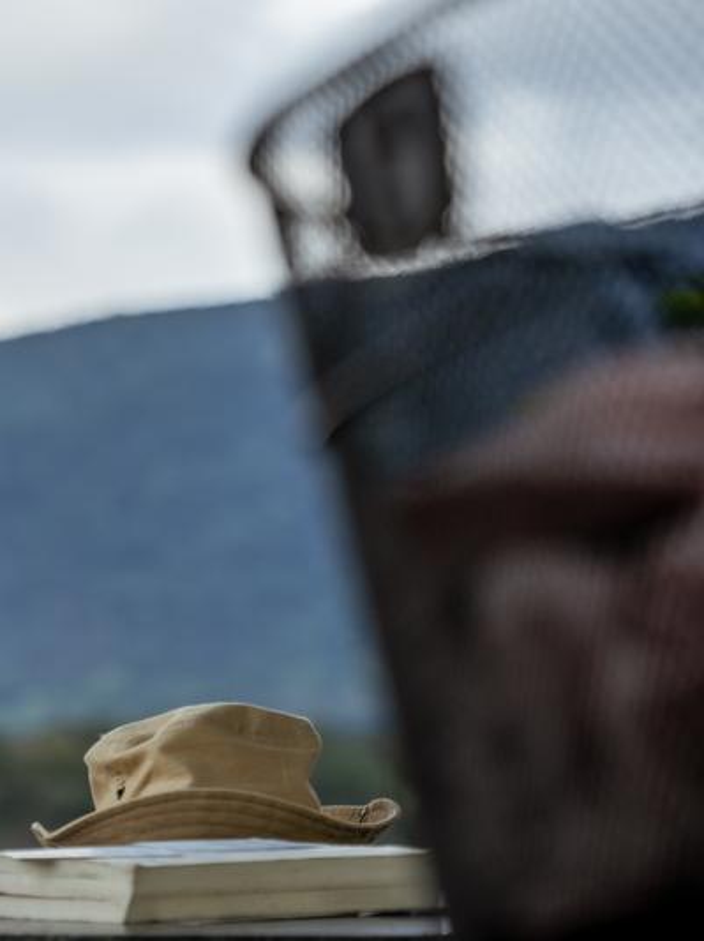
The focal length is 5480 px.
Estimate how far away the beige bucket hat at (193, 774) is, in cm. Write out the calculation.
Opposite edges: (31, 825), (397, 818)
True size ≈ 26.7 cm
Size in pixels = √((397 - 31)² + (825 - 818)²) = 366 px
Depth = focal length · true size / size in pixels = 5480 · 26.7 / 366 = 399.8 cm
